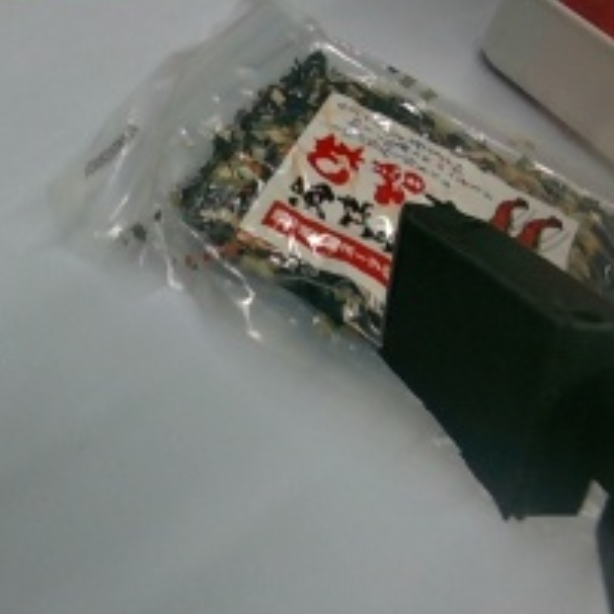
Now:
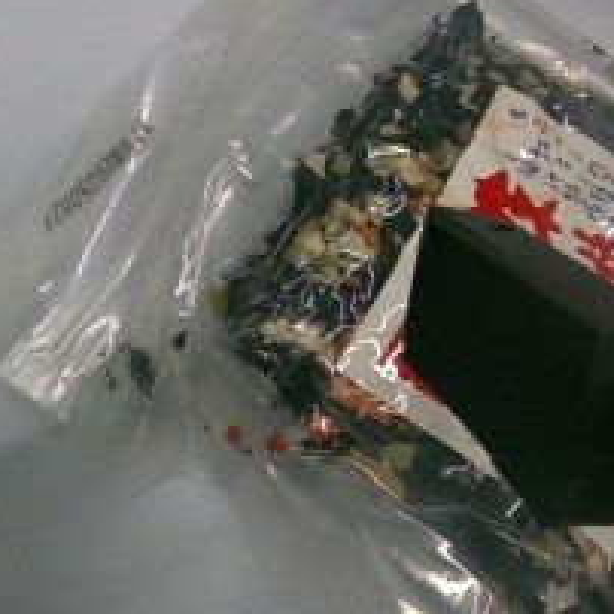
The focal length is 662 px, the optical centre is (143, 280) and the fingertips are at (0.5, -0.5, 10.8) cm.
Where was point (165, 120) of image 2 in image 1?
[144, 123]
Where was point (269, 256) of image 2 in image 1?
[200, 178]
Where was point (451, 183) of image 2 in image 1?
[300, 141]
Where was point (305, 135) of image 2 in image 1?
[219, 122]
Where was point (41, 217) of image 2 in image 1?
[82, 170]
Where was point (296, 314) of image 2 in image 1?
[217, 204]
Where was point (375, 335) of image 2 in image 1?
[259, 211]
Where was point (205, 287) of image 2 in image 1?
[168, 192]
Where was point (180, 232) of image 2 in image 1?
[155, 172]
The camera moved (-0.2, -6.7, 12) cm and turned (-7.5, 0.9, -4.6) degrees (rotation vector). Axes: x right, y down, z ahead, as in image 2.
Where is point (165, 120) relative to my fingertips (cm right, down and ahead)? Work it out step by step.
Match in image 1: (144, 123)
Lens distortion: small
Corrected for the turn = (144, 123) rotated by (7.5, -0.9, 4.6) degrees = (150, 28)
Parallax in y = 28 − 120 = -92 px
Pixels from centre = 28 − 280 = -252 px
Depth = (focal length × move down − pixels from centre × move ahead) ÷ parallax = (662 × (-6.7) − (-252) × 12) ÷ (-92) = (-4435.4 − (-3024)) ÷ (-92) = -1411.4 ÷ (-92) = 15.3 cm
Right of the camera = (x − centre x) × depth ÷ focal length = (165 − 143) × 15.3 ÷ 662 = 0.5 cm
Down from the camera = (y − centre y) × depth ÷ focal length = (120 − 280) × 15.3 ÷ 662 = -3.7 cm
From the fingertips = (right, down, depth) − fingertips = (0.5, -3.7, 15.3) − (0.5, -0.5, 10.8) = (0.0, -3.2, 4.5) cm
Between the fingers? no
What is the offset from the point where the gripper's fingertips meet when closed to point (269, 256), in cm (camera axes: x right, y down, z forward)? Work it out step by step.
Match in image 1: (200, 178)
Lens distortion: small
Corrected for the turn = (200, 178) rotated by (7.5, -0.9, 4.6) degrees = (203, 92)
Parallax in y = 92 − 256 = -164 px
Pixels from centre = 92 − 280 = -188 px
Depth = (focal length × move down − pixels from centre × move ahead) ÷ parallax = (662 × (-6.7) − (-188) × 12) ÷ (-164) = (-4435.4 − (-2256)) ÷ (-164) = -2179.4 ÷ (-164) = 13.3 cm
Right of the camera = (x − centre x) × depth ÷ focal length = (269 − 143) × 13.3 ÷ 662 = 2.5 cm
Down from the camera = (y − centre y) × depth ÷ focal length = (256 − 280) × 13.3 ÷ 662 = -0.5 cm
From the fingertips = (right, down, depth) − fingertips = (2.5, -0.5, 13.3) − (0.5, -0.5, 10.8) = (2.0, 0.0, 2.5) cm
Between the fingers? no
